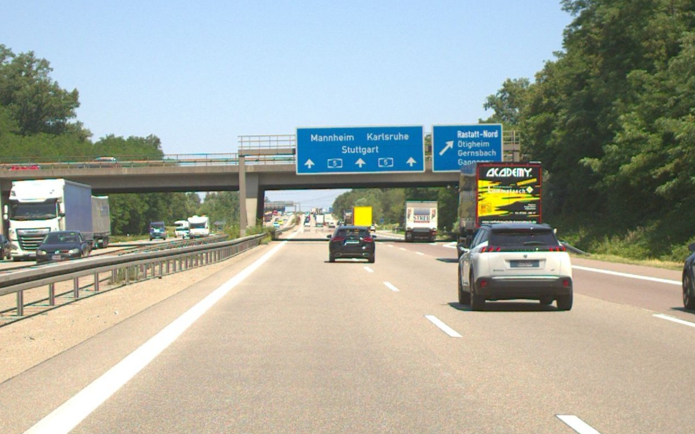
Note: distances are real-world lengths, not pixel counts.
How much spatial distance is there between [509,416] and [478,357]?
22.3 feet

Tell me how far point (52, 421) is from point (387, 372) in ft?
18.7

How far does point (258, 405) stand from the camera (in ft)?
54.7

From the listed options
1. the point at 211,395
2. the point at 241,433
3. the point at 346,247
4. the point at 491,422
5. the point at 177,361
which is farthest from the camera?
the point at 346,247

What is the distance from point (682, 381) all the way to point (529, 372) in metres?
1.67

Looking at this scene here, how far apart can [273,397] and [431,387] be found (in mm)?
1794

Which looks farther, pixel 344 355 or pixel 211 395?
pixel 344 355

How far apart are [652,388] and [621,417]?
9.90 feet

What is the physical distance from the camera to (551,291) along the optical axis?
32.4 metres

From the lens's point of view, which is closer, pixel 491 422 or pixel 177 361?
pixel 491 422

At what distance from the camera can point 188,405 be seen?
657 inches

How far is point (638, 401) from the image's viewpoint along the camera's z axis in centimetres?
1739

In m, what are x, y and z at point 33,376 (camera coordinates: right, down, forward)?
(-3.18, 1.61, 19.79)

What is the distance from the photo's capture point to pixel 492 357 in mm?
22482

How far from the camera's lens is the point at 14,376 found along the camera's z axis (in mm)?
19636

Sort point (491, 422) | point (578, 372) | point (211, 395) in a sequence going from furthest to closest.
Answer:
point (578, 372)
point (211, 395)
point (491, 422)

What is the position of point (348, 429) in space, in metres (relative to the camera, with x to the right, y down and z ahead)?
(0.00, 1.59, 14.76)

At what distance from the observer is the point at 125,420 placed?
1535cm

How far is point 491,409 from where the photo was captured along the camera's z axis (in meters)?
16.3

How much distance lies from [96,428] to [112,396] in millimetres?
3015

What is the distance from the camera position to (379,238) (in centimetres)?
7353

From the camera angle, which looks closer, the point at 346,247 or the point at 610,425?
the point at 610,425

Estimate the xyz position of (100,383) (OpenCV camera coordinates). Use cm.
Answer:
(-239, 160, 1892)
